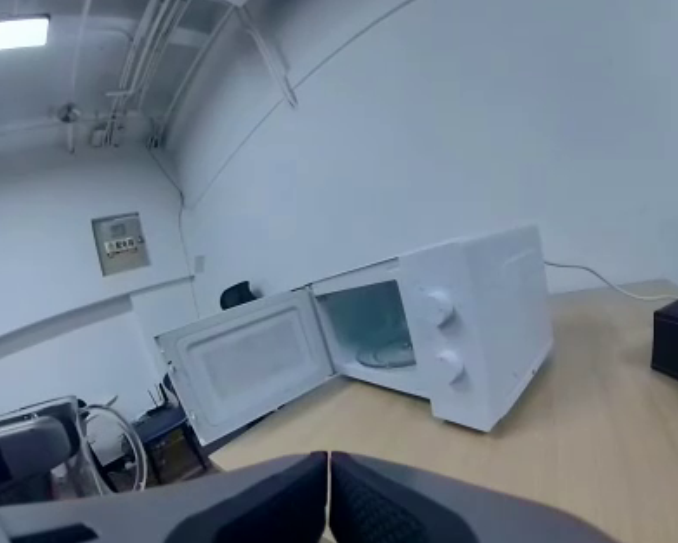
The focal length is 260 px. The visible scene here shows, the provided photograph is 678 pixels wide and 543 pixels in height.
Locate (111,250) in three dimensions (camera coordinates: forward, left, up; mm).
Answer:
(2089, 2180, 301)

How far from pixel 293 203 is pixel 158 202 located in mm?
1882

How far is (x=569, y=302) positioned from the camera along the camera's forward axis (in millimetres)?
691

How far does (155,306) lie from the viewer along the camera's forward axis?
7.470 feet

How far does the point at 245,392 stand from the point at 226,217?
6.429 ft

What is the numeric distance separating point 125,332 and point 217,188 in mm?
1604

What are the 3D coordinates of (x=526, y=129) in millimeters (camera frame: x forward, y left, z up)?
(866, -706, 573)

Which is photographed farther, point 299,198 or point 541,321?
point 299,198

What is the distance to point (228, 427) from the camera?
46.3 cm

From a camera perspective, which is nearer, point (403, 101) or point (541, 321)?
point (541, 321)

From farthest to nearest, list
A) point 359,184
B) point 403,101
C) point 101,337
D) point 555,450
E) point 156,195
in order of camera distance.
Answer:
point 156,195 > point 101,337 > point 359,184 > point 403,101 > point 555,450

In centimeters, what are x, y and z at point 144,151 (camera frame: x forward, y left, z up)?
(250.3, 212.4, 143.8)

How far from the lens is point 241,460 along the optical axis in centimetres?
37.5

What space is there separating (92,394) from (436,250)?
290.9 cm

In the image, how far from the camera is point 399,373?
0.480 m

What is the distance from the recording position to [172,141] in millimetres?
2612

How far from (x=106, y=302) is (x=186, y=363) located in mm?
2404

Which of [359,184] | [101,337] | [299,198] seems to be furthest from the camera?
[101,337]

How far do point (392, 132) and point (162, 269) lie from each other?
244.3cm

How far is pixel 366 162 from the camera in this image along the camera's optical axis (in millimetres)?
1318

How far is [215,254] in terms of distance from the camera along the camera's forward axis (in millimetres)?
2384

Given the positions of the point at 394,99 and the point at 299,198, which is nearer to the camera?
the point at 394,99

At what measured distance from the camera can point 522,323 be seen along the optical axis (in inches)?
13.88
